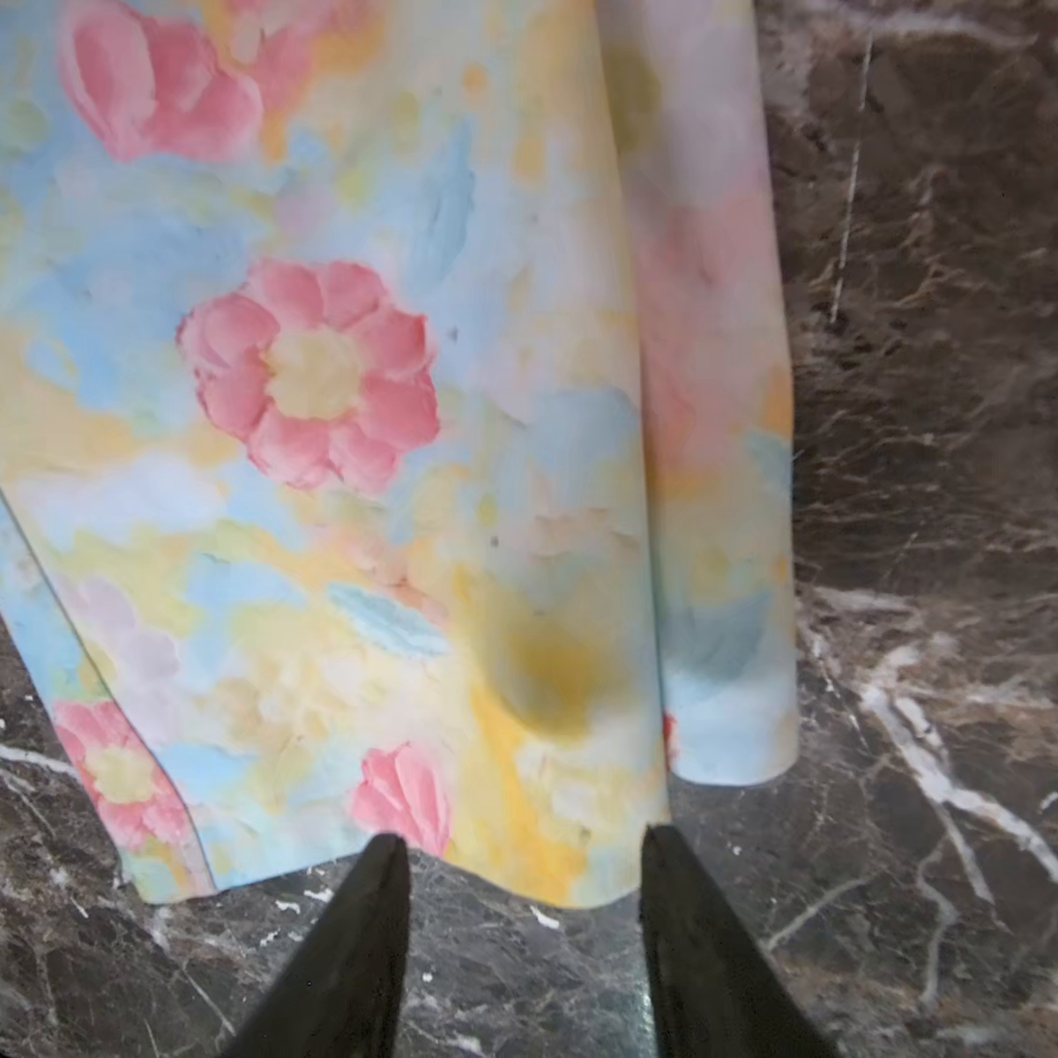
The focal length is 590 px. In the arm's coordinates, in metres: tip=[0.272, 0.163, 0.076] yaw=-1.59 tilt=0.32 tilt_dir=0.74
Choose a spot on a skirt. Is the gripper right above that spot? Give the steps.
Skirt: at (322, 367)
Spot straight below the gripper: (548, 763)
Error right in the image ~ -0.048 m
Error up in the image ~ 0.071 m
Image right, in the arm's axes = (cos(yaw), sin(yaw)) = (cos(-1.59), sin(-1.59)) = (-0.019, -1.000)
Image up, in the arm's axes = (-sin(yaw), cos(yaw)) = (1.000, -0.019)
Move = error right * image right + error up * image up = -0.048 * (-0.019, -1.000) + 0.071 * (1.000, -0.019) = (0.072, 0.047) m
New position = tip + move = (0.272, 0.163) + (0.072, 0.047) = (0.344, 0.210) m
Distance to move = sqrt(0.072**2 + 0.047**2) = 0.086 m
Lined up (within 0.02 m)? 0.086 >= 0.02, so no
